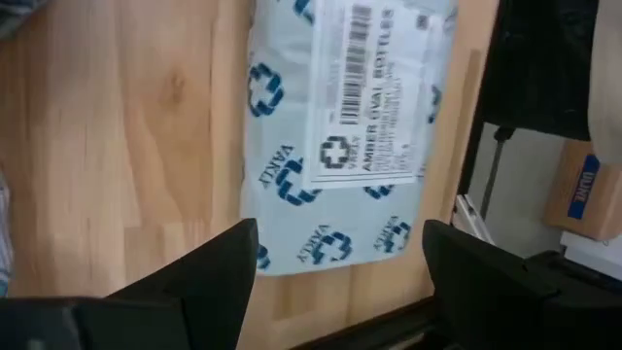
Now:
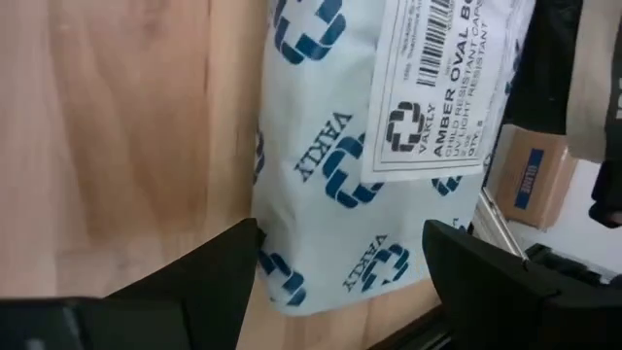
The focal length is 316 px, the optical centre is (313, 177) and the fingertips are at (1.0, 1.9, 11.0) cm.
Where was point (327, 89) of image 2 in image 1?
[276, 131]
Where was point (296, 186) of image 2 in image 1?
[259, 190]
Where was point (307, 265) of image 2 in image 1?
[269, 242]
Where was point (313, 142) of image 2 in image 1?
[268, 164]
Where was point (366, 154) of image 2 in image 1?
[305, 170]
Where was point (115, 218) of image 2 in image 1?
[155, 210]
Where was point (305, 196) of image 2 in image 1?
[265, 197]
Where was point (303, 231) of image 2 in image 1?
[265, 220]
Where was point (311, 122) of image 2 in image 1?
[266, 152]
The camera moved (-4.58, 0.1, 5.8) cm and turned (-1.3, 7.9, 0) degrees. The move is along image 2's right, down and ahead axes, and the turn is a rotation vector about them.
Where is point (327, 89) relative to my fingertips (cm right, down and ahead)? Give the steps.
Same point in image 1: (276, 131)
Lens distortion: small
With the camera's turn undone = (276, 131) rotated by (1.3, -7.9, 0) degrees = (231, 122)
Disparity in x = 231 - 327 = -96 px
Pixels from centre = 231 - 313 = -82 px
Depth = (focal length × move right - pixels from centre × move ahead) / disparity = (316 × (-4.58) - (-82) × 5.8) / (-96) = (-1447.28 - (-475.6)) / (-96) = -971.68 / (-96) = 10.1 cm
Right of the camera = (x - centre x) × depth / focal length = (327 - 313) × 10.1 / 316 = 0.4 cm
Down from the camera = (y - centre y) × depth / focal length = (89 - 177) × 10.1 / 316 = -2.8 cm
From the fingertips = (right, down, depth) - fingertips = (0.4, -2.8, 10.1) - (1.0, 1.9, 11.0) = (-0.6, -4.7, -0.9) cm
Would the fingertips close on that exact spot? no
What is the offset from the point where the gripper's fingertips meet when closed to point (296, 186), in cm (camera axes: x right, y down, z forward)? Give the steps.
Same point in image 1: (259, 190)
Lens distortion: small
With the camera's turn undone = (259, 190) rotated by (1.3, -7.9, 0) degrees = (213, 183)
Disparity in x = 213 - 296 = -83 px
Pixels from centre = 213 - 313 = -100 px
Depth = (focal length × move right - pixels from centre × move ahead) / disparity = (316 × (-4.58) - (-100) × 5.8) / (-83) = (-1447.28 - (-580)) / (-83) = -867.28 / (-83) = 10.4 cm
Right of the camera = (x - centre x) × depth / focal length = (296 - 313) × 10.4 / 316 = -0.6 cm
Down from the camera = (y - centre y) × depth / focal length = (186 - 177) × 10.4 / 316 = 0.3 cm
From the fingertips = (right, down, depth) - fingertips = (-0.6, 0.3, 10.4) - (1.0, 1.9, 11.0) = (-1.6, -1.6, -0.6) cm
Would the fingertips close on that exact spot? maybe
